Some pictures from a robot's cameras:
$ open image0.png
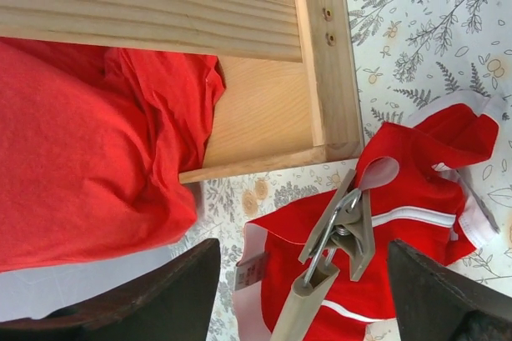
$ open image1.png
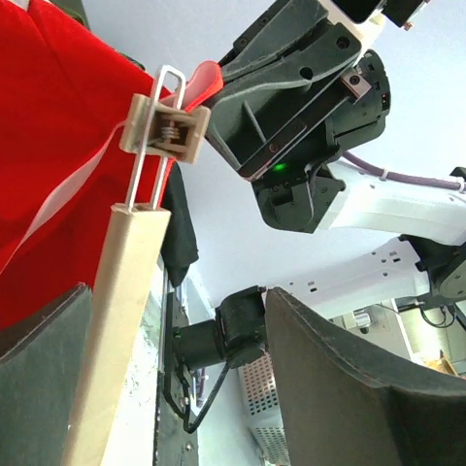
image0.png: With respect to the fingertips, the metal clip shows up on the right side of the frame.
